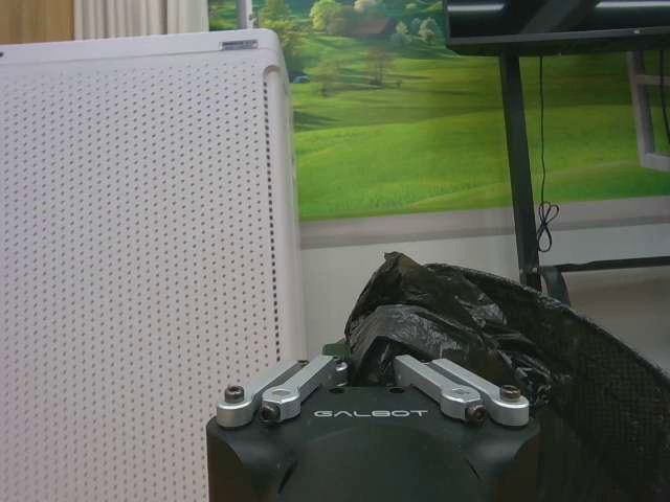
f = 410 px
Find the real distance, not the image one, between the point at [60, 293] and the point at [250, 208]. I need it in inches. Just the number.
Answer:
14.6
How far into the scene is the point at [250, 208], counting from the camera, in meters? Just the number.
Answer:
0.739
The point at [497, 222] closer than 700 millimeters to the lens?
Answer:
No
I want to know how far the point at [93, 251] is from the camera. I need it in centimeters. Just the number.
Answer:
73.7
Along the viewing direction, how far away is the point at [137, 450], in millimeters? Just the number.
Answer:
713
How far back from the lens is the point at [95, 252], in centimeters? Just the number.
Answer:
73.7
